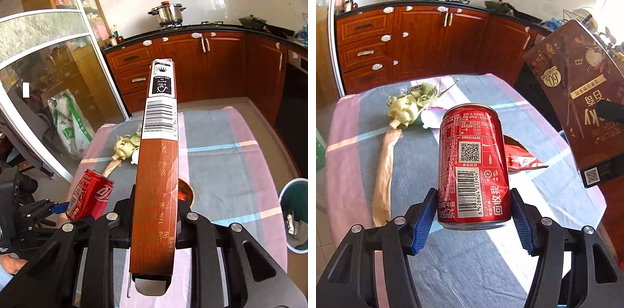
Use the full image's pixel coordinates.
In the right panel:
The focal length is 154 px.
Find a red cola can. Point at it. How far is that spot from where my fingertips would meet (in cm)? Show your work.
Where the fingertips would meet: at (472, 193), depth: about 13.1 cm
Red cola can: at (473, 164), depth: about 10.4 cm
Forward = object depth - fingertip depth = 10.4 - 13.1 = -2.7 cm
Right of the fingertips: about 0.1 cm
Down from the fingertips: about -2.8 cm
Distance = sqrt(forward^2 + right^2 + down^2) = sqrt((-2.7)^2 + 0.1^2 + (-2.8)^2) = 3.9 cm
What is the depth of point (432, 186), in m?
0.237
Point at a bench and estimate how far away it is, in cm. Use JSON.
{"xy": [359, 151], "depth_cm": 23.5}
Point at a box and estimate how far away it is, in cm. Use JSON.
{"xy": [591, 101], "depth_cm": 12.0}
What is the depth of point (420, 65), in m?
1.062
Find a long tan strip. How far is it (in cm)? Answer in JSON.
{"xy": [384, 176], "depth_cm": 21.1}
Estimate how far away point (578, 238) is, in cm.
6.1
